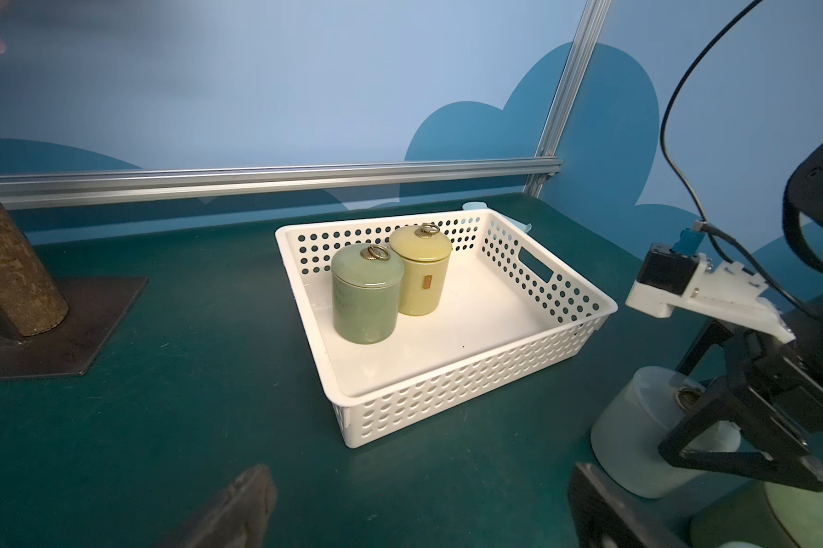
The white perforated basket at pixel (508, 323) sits 0.345 m from the gripper's fingertips.
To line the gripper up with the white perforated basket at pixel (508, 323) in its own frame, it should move 0.118 m to the right and 0.132 m down.
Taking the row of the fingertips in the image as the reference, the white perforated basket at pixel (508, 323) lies above it.
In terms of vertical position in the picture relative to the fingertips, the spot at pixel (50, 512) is further down.
